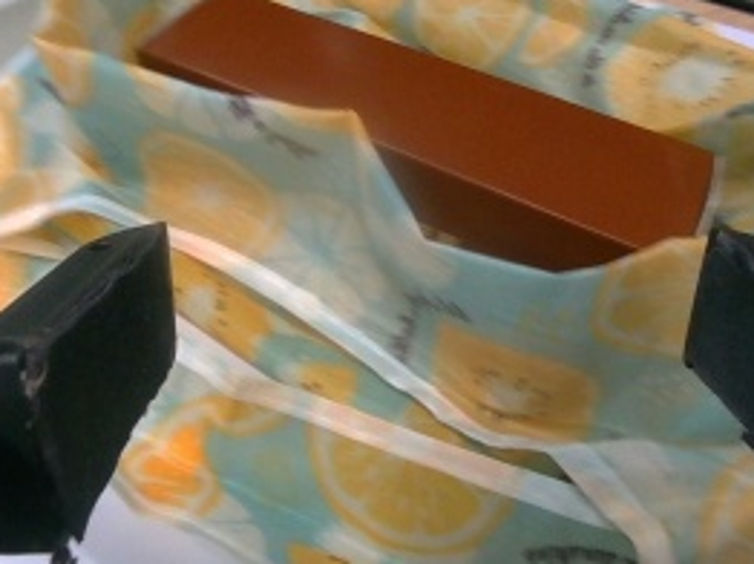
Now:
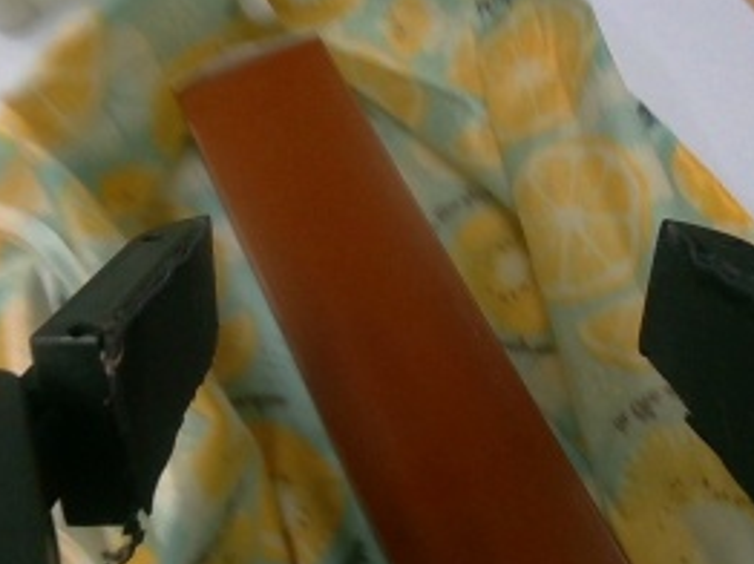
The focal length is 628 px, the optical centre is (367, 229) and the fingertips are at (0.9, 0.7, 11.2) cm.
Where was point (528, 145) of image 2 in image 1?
[409, 1]
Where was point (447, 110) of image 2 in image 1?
[336, 22]
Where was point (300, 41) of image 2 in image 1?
out of view
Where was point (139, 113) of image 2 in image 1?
[118, 71]
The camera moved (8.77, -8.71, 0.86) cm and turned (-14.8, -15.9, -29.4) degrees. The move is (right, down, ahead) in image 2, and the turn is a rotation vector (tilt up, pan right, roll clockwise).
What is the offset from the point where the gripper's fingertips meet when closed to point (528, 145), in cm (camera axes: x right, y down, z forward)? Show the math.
In image 1: (409, 1)
Lens distortion: small
With the camera's turn undone = (409, 1) rotated by (14.8, 15.9, 29.4) degrees = (789, -117)
Parallax in y = -117 - 145 = -262 px
Pixels from centre = -117 - 229 = -346 px
Depth = (focal length · move down - pixels from centre · move ahead) / parallax = (628 · (-8.71) - (-346) · 0.86) / (-262) = (-5469.88 - (-297.56)) / (-262) = -5172.32 / (-262) = 19.7 cm
Right of the camera = (x - centre x) · depth / focal length = (528 - 367) · 19.7 / 628 = 5.1 cm
Down from the camera = (y - centre y) · depth / focal length = (145 - 229) · 19.7 / 628 = -2.6 cm
Offset = (right, down, depth) - fingertips = (5.1, -2.6, 19.7) - (0.9, 0.7, 11.2) = (4.2, -3.3, 8.5) cm
Is that point where the fingertips would close? no
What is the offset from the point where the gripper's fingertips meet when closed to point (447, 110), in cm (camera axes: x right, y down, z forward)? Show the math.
In image 1: (336, 22)
Lens distortion: small
With the camera's turn undone = (336, 22) rotated by (14.8, 15.9, 29.4) degrees = (688, -127)
Parallax in x = 688 - 447 = 241 px
Pixels from centre = 688 - 367 = 321 px
Depth = (focal length · move right - pixels from centre · move ahead) / parallax = (628 · 8.77 - 321 · 0.86) / 241 = (5507.56 - 276.06) / 241 = 5231.5 / 241 = 21.7 cm
Right of the camera = (x - centre x) · depth / focal length = (447 - 367) · 21.7 / 628 = 2.8 cm
Down from the camera = (y - centre y) · depth / focal length = (110 - 229) · 21.7 / 628 = -4.1 cm
Offset = (right, down, depth) - fingertips = (2.8, -4.1, 21.7) - (0.9, 0.7, 11.2) = (1.9, -4.8, 10.5) cm
Is that point where the fingertips would close? no
